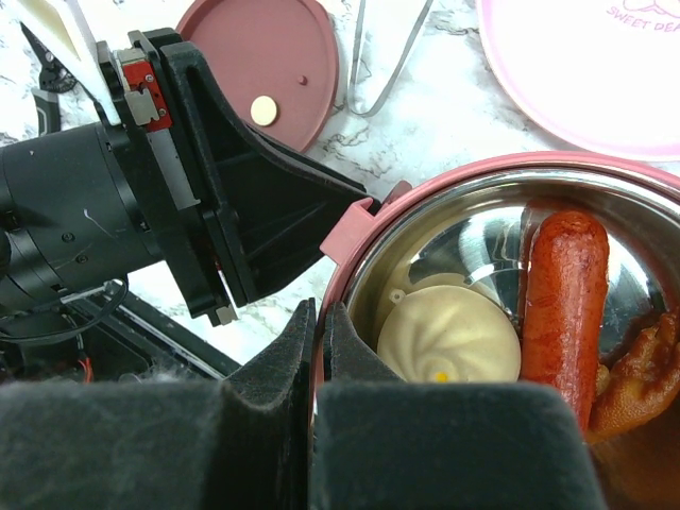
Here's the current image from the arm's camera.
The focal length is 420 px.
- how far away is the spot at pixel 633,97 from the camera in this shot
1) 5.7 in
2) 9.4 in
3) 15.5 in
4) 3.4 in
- 2) 9.4 in
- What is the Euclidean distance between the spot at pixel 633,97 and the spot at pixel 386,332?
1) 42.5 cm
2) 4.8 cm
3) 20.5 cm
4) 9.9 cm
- 3) 20.5 cm
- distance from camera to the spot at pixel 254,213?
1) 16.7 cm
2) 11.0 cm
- 1) 16.7 cm
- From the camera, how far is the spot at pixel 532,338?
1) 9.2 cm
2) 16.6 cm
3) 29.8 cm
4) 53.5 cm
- 2) 16.6 cm
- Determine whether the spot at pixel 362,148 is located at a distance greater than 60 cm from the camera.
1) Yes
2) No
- 2) No
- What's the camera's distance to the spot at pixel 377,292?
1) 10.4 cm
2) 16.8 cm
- 2) 16.8 cm
